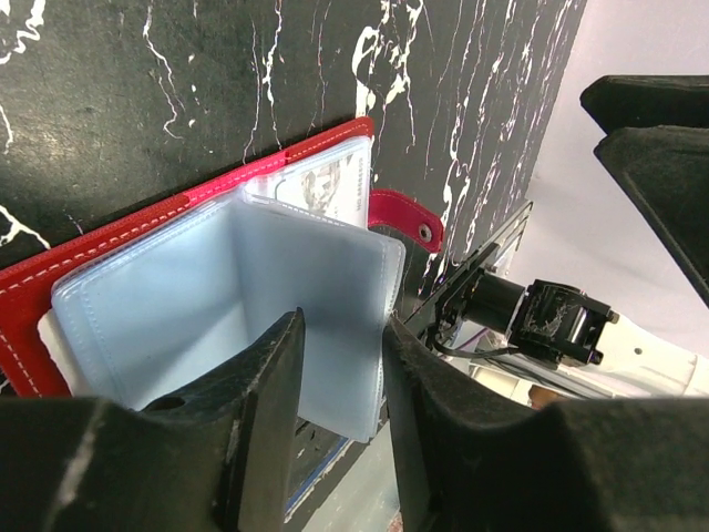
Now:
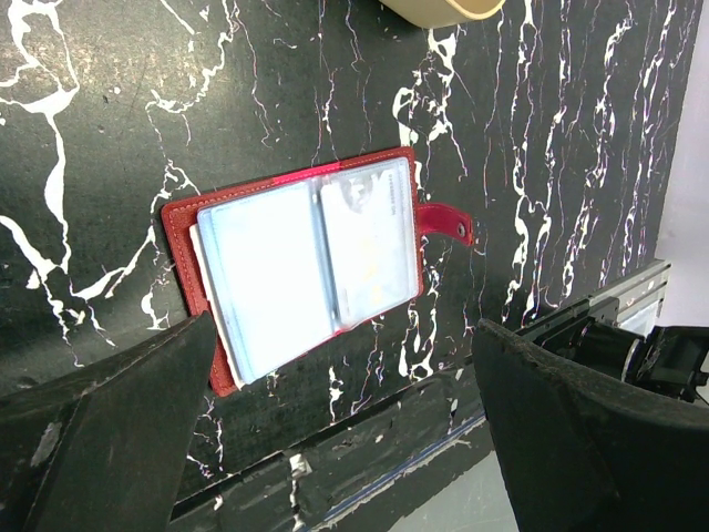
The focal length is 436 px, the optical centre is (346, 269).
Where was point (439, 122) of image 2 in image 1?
[398, 78]
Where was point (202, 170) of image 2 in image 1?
[48, 198]
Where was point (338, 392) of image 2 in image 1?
hidden
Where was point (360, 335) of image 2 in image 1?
hidden
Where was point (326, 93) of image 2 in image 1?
[269, 35]
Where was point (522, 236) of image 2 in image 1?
[446, 204]
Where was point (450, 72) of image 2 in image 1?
[418, 5]
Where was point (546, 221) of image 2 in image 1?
[466, 183]
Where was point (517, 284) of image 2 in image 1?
[435, 254]
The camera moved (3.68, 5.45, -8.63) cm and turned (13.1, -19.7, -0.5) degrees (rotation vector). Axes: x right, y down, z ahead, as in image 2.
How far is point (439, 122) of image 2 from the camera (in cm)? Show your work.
Match in image 1: (398, 78)
Lens distortion: small
Without the rotation = (398, 78) rotated by (-13.1, 19.7, 0.5) degrees = (555, 176)
Disparity in x = 555 − 439 = 116 px
Pixels from centre = 555 − 346 = 209 px
Depth = (focal length × move right − pixels from centre × move ahead) ÷ disparity = (436 × 3.68 − 209 × (-8.63)) ÷ 116 = (1604.48 − (-1803.67)) ÷ 116 = 3408.15 ÷ 116 = 29.4 cm
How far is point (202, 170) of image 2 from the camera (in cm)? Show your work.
Match in image 1: (48, 198)
Lens distortion: small
Without the rotation = (48, 198) rotated by (-13.1, 19.7, 0.5) degrees = (234, 301)
Disparity in y = 301 − 170 = 131 px
Pixels from centre = 301 − 269 = 32 px
Depth = (focal length × move down − pixels from centre × move ahead) ÷ disparity = (436 × 5.45 − 32 × (-8.63)) ÷ 131 = (2376.2 − (-276.16)) ÷ 131 = 2652.36 ÷ 131 = 20.2 cm
